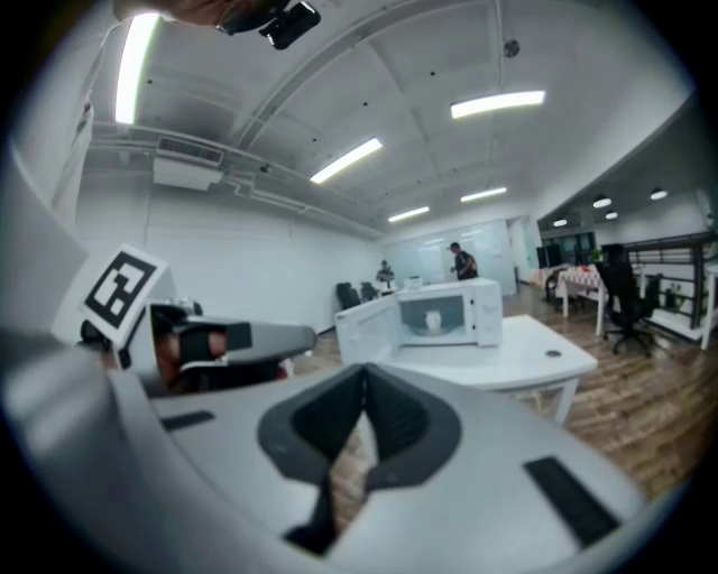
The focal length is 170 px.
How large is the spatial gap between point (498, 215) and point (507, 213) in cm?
27.9

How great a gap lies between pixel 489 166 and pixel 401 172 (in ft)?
7.681

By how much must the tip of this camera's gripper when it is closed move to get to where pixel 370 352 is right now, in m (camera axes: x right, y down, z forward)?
(0.034, 0.161, 0.395)

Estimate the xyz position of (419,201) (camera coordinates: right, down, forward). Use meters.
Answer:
(1.869, -2.718, 5.082)

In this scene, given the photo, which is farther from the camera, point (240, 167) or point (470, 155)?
point (470, 155)

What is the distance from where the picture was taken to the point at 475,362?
1.471 ft

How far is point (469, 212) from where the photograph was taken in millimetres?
4416

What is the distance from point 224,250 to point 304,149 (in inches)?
87.31

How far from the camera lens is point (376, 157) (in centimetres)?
301.5

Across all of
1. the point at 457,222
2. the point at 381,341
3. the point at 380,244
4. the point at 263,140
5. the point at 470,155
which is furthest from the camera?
the point at 380,244

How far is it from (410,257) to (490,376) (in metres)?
5.530

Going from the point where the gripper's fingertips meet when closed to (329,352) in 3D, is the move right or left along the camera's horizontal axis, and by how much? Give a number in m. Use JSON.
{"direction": "left", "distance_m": 0.499}

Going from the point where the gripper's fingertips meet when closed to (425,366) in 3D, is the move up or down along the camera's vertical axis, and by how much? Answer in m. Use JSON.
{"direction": "down", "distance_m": 0.218}

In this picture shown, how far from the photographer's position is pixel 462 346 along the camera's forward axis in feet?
1.862

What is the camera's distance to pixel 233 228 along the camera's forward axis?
93.98 inches

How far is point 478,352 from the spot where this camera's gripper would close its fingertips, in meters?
0.602

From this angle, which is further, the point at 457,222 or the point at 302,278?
the point at 457,222

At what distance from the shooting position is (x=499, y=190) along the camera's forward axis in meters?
3.180

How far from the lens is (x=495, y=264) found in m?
4.111

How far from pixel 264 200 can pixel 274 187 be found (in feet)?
1.860

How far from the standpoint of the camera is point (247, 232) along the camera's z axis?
8.456ft

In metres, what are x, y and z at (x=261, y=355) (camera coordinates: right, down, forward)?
(-0.069, 0.050, 0.102)

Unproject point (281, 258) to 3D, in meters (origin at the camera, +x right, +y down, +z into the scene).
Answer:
(-1.569, -0.490, 3.062)

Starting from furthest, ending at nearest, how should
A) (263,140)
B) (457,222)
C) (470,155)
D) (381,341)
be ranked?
(457,222), (470,155), (263,140), (381,341)

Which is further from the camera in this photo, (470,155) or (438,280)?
(438,280)

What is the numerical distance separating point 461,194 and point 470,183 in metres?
0.439

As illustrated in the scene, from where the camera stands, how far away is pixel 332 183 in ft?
12.242
